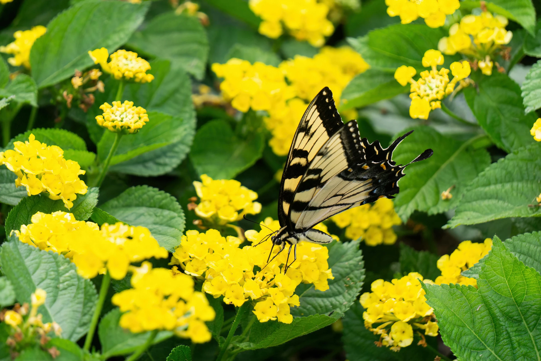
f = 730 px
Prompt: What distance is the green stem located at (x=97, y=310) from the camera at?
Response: approximately 9.1 inches

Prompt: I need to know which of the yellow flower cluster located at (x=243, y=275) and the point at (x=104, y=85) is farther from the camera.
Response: the point at (x=104, y=85)

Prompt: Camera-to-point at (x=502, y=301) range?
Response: approximately 10.4 inches

